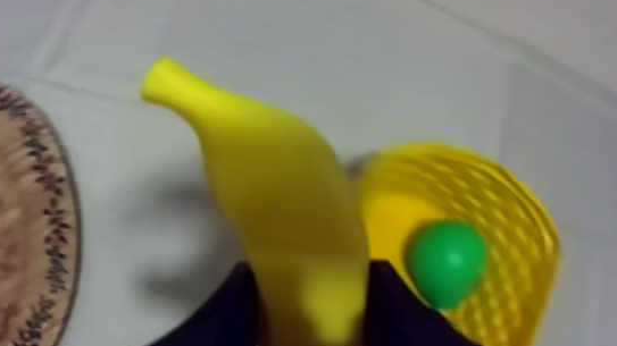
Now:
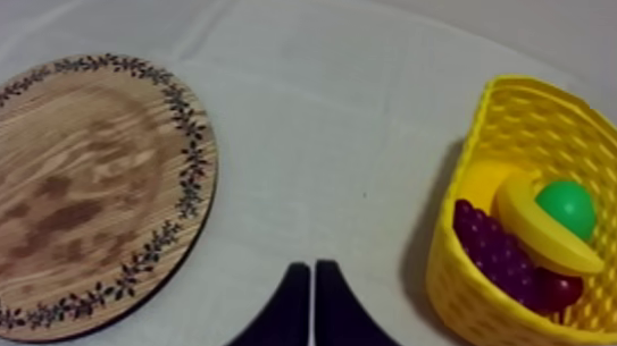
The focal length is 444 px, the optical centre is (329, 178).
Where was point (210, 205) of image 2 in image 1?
[76, 279]
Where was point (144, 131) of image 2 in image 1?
[9, 182]
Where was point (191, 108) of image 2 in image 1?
[49, 153]
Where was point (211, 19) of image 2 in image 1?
[74, 7]
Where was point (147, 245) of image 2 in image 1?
[28, 322]
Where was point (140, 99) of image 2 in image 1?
[0, 141]
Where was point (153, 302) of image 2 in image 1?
out of view
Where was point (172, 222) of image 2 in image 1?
[45, 298]
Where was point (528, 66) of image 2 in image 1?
[462, 39]
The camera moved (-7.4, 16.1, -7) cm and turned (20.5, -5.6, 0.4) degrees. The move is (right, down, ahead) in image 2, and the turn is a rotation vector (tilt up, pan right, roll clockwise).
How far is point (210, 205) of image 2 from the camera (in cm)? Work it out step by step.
Match in image 1: (76, 279)
Lens distortion: too large to triangulate
Depth ≈ 34.7 cm
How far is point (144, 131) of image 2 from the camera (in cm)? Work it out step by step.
Match in image 1: (9, 182)
Lens distortion: too large to triangulate
Depth ≈ 37.8 cm
